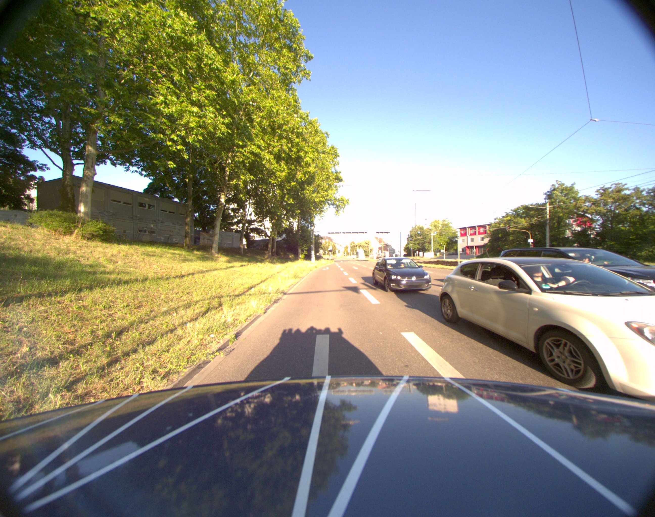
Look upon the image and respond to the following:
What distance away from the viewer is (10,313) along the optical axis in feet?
14.0

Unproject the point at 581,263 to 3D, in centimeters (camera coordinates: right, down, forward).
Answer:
(737, 6, 670)

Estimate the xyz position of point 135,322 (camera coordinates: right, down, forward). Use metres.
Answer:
(-4.34, 1.37, 5.16)

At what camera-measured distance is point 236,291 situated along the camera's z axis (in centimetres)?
1020

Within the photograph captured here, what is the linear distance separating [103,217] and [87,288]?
23.4m

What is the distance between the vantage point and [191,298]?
7786 millimetres

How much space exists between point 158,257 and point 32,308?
910cm

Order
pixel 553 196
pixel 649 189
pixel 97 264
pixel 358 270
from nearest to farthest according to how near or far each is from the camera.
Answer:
pixel 97 264, pixel 358 270, pixel 649 189, pixel 553 196

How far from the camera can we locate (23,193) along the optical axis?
19.6 metres

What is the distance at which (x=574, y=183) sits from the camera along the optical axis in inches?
1613

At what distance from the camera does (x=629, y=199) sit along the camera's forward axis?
33.4m

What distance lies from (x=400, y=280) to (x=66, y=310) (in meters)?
9.28

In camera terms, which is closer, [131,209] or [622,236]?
[131,209]

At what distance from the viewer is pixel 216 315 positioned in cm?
633

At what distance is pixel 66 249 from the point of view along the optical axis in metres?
8.99

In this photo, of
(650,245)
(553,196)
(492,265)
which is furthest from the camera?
(553,196)

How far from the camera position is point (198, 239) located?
32950 mm

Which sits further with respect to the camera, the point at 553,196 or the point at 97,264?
the point at 553,196

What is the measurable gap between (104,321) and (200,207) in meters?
29.0

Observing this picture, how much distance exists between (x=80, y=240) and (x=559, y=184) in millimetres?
64452

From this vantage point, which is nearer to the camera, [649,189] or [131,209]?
[131,209]

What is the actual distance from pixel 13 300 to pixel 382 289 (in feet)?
37.2

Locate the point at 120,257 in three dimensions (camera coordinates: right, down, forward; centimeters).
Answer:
(-928, -14, 1025)
